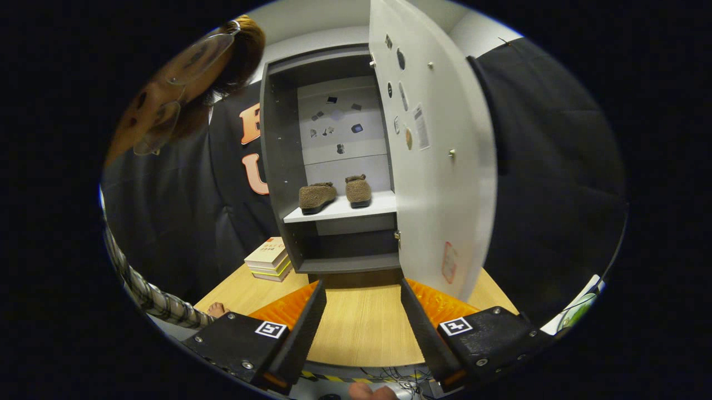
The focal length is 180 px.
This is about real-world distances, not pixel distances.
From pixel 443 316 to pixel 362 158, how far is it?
69.5cm

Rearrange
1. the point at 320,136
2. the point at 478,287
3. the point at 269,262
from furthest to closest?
the point at 320,136 → the point at 269,262 → the point at 478,287

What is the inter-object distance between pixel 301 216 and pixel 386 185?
1.278 ft

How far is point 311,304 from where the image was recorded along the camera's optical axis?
0.10 metres

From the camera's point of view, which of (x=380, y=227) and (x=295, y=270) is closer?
(x=295, y=270)

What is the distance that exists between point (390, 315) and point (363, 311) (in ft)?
0.26

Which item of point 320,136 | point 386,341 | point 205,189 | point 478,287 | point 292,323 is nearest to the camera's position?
point 292,323

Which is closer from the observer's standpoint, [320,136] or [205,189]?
[320,136]

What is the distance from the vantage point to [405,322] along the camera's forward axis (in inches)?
14.40

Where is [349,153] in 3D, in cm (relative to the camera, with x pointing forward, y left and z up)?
(70.3, 4.5, 25.1)

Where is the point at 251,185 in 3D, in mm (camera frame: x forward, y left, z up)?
(895, 621, 140)

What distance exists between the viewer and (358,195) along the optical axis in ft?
1.60

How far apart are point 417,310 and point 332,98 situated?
838mm

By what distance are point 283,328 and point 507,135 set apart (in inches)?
42.28

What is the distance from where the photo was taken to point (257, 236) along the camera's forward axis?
38.53 inches

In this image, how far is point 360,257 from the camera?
540mm

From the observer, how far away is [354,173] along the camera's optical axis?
0.73 m

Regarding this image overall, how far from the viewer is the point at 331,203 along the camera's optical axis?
614 millimetres

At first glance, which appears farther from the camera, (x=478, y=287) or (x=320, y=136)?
(x=320, y=136)

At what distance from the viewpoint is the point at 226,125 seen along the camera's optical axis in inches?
33.15

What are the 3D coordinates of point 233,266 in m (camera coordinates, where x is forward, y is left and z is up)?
(0.923, 0.837, -0.450)

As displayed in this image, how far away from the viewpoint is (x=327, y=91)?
632 millimetres

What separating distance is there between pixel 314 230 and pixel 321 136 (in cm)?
44.7
